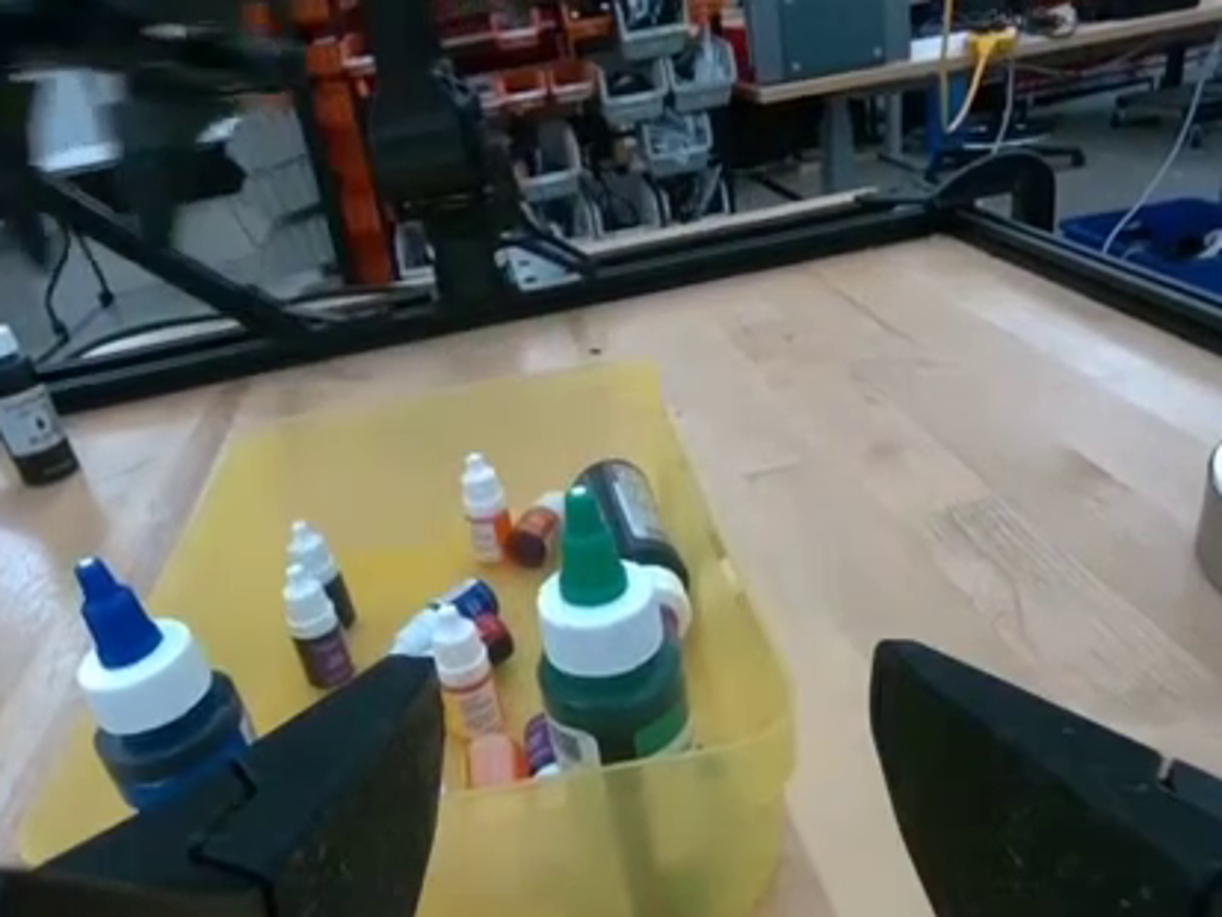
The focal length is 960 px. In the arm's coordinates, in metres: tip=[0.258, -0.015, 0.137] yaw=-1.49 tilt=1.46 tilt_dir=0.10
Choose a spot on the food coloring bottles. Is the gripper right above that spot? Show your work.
Food coloring bottles: pixel (477, 643)
Spot straight below the gripper: below the image
Error right in the image ≈ -0.056 m
Error up in the image ≈ 0.158 m
Image right, in the arm's axes = (cos(yaw), sin(yaw)) = (cos(-1.49), sin(-1.49)) = (0.081, -0.997)
Image up, in the arm's axes = (-sin(yaw), cos(yaw)) = (0.997, 0.081)
Move = error right × image right + error up × image up = -0.056 × (0.081, -0.997) + 0.158 × (0.997, 0.081) = (0.153, 0.069) m
Target = tip + move = (0.258, -0.015) + (0.153, 0.069) = (0.411, 0.054) m
Distance to move = √(0.153² + 0.069²) = 0.168 m
Lined up (within 0.02 m)? 0.168 ≥ 0.02, so no
